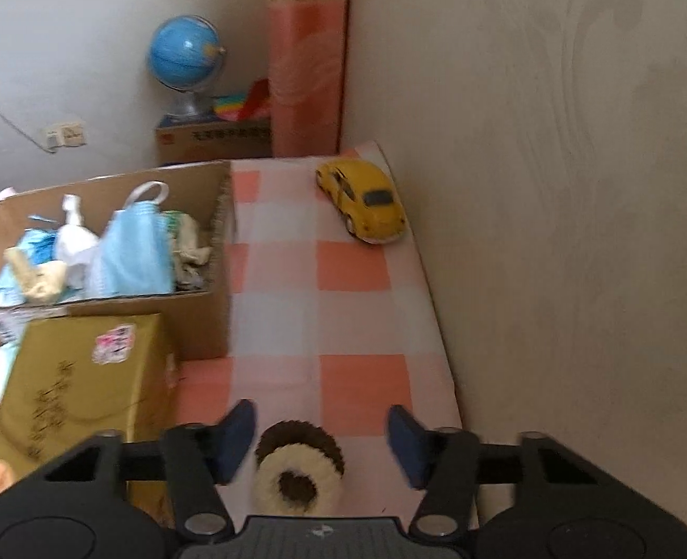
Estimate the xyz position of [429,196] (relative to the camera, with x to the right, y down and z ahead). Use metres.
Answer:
(0.067, -0.066, 0.301)

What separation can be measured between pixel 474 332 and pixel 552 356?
76mm

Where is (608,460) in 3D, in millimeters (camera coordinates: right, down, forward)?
(95, 60, 105)

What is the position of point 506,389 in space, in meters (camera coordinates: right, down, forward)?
(0.084, 0.054, 0.184)

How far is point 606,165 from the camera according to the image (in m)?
0.112

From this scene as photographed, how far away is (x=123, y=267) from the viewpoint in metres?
0.213

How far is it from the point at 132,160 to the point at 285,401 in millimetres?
1280

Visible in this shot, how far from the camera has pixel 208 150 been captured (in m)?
0.964

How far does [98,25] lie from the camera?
0.820m

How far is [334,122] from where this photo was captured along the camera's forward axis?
2.611 ft

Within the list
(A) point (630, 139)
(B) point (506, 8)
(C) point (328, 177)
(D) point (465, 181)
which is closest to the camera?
(A) point (630, 139)

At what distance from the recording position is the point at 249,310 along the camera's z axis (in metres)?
0.272

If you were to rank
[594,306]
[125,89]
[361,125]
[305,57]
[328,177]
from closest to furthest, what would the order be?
1. [594,306]
2. [328,177]
3. [361,125]
4. [305,57]
5. [125,89]

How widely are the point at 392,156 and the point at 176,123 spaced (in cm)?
76.7

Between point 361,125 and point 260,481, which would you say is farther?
point 361,125

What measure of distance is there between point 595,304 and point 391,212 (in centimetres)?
21.6

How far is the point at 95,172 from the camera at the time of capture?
1.178 meters

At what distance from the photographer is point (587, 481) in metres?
0.063

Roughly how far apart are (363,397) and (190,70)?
3.108ft

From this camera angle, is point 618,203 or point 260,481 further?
point 260,481

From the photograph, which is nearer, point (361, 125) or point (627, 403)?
point (627, 403)

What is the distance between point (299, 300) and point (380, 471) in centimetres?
13.3

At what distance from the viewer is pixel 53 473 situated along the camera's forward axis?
2.20 inches
